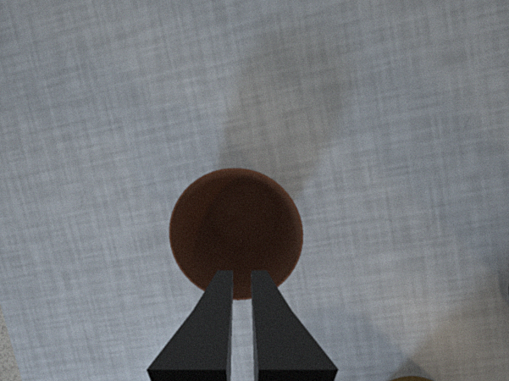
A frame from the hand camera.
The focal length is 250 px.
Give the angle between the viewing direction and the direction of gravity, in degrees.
6
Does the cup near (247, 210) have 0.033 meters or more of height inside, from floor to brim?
Yes.
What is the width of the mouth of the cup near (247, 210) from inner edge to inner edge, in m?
0.088
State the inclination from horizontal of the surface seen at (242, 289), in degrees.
89
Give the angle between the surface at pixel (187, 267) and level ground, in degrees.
89
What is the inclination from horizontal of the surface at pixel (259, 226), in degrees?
0
